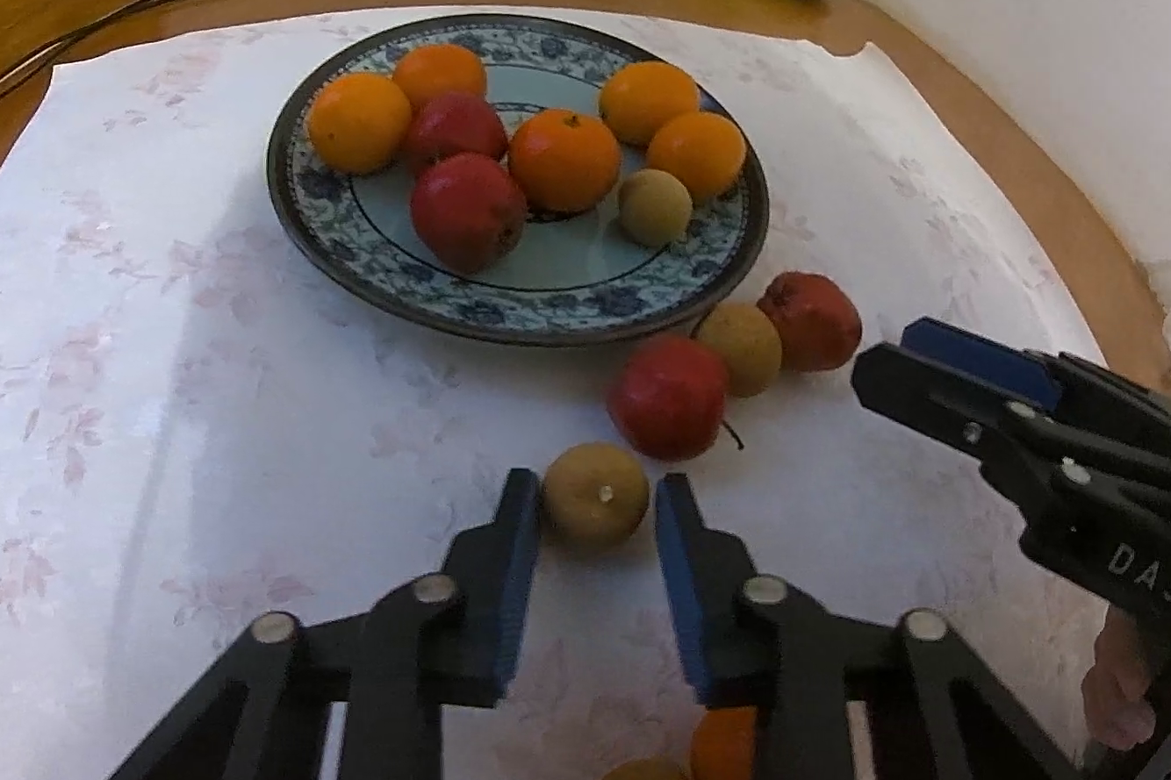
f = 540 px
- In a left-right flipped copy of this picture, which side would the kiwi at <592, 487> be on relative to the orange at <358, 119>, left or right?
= left
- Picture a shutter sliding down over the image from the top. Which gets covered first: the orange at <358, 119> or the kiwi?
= the orange
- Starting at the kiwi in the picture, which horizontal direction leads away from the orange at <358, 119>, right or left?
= right
